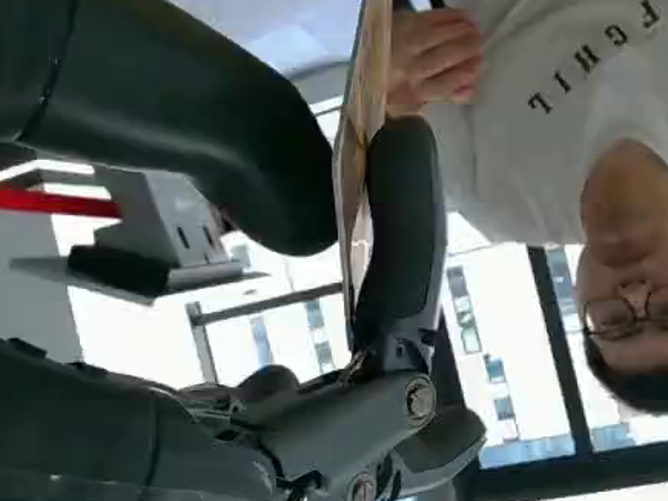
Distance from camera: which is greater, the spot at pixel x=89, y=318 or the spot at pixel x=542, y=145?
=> Of the spot at pixel x=89, y=318 and the spot at pixel x=542, y=145, the one with the larger depth is the spot at pixel x=89, y=318.
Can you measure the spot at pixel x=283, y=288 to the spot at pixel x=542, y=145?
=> A string stretched from the spot at pixel x=283, y=288 to the spot at pixel x=542, y=145 would measure 3.0 metres.
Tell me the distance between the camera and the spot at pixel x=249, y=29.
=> The depth of the spot at pixel x=249, y=29 is 2.9 metres.
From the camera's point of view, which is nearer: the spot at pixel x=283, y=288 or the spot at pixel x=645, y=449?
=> Between the spot at pixel x=645, y=449 and the spot at pixel x=283, y=288, the nearer to the camera turns out to be the spot at pixel x=645, y=449.
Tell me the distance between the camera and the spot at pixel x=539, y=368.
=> As far as I can tell, the spot at pixel x=539, y=368 is 3.3 metres from the camera.
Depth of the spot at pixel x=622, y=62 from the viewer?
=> The distance from the camera to the spot at pixel x=622, y=62 is 0.7 metres.
